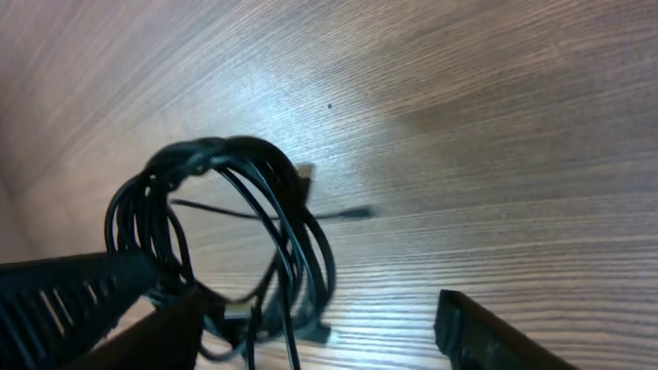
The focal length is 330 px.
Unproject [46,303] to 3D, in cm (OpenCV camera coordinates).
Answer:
(-11.0, 4.7, 13.1)

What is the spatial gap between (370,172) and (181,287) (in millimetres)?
183

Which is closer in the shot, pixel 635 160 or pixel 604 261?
pixel 635 160

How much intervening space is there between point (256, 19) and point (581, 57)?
264mm

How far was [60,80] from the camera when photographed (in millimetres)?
527

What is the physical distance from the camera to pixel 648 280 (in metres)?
0.216

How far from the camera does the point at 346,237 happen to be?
1.067 ft

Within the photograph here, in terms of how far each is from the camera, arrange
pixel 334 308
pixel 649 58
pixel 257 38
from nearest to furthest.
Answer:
pixel 649 58, pixel 257 38, pixel 334 308

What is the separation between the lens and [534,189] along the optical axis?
0.774 feet

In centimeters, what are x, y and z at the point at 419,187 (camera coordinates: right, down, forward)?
(7.8, 0.3, 27.7)

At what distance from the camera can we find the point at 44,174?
0.639 metres

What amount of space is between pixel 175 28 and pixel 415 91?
0.286 m

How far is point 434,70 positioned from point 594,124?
0.109 meters

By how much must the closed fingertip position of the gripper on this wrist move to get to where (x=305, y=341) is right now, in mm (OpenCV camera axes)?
(-23, 149, 293)

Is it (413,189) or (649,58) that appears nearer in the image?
(649,58)

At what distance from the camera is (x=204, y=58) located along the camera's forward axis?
363mm

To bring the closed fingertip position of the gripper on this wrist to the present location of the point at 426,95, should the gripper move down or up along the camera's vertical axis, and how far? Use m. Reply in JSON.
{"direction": "up", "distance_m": 0.104}

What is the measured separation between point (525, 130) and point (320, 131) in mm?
166

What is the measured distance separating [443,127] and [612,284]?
6.18 inches

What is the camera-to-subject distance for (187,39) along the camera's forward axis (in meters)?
0.369

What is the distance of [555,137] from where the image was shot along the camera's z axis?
22.3 cm

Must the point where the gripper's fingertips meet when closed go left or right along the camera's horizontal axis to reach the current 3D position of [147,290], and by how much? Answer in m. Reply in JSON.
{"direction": "left", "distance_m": 0.081}

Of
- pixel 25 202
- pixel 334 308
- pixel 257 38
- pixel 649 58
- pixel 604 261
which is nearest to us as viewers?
pixel 649 58

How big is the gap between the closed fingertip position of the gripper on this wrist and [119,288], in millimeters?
102

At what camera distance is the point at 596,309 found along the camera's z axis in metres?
0.234

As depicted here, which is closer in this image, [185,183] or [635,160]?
[635,160]

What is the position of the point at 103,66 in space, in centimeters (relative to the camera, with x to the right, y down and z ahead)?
(-31.0, -16.5, 46.0)
